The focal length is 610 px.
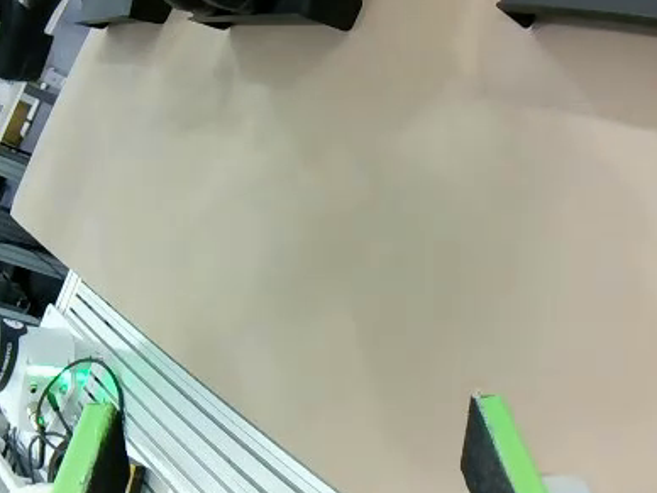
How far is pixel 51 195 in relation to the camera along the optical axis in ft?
3.136

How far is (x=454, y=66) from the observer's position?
512mm

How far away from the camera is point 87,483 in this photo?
11.6cm

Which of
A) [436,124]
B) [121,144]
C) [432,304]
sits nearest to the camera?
[432,304]

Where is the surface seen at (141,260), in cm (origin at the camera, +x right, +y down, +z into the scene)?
(-22.7, 1.6, 72.2)

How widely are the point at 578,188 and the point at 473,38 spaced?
0.584ft

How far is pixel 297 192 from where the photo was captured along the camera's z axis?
1.931 feet

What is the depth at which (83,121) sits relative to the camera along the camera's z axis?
961 millimetres

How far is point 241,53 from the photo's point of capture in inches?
28.51

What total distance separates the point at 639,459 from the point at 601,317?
0.315ft

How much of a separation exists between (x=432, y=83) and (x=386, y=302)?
196 mm

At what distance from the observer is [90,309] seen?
3.377ft

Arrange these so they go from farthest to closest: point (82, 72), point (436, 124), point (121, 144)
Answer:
point (82, 72) → point (121, 144) → point (436, 124)

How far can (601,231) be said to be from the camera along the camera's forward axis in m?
0.392

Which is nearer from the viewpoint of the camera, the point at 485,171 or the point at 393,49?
the point at 485,171

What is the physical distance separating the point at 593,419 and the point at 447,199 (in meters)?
0.205

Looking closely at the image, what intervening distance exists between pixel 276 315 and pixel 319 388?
0.088 metres

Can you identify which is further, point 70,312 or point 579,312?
point 70,312

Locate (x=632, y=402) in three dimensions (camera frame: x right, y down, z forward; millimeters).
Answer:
(193, 96, 345)

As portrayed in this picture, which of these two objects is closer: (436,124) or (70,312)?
(436,124)

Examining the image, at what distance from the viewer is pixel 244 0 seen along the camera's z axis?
58.8cm

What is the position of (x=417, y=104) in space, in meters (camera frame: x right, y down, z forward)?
(0.079, -0.125, 0.528)
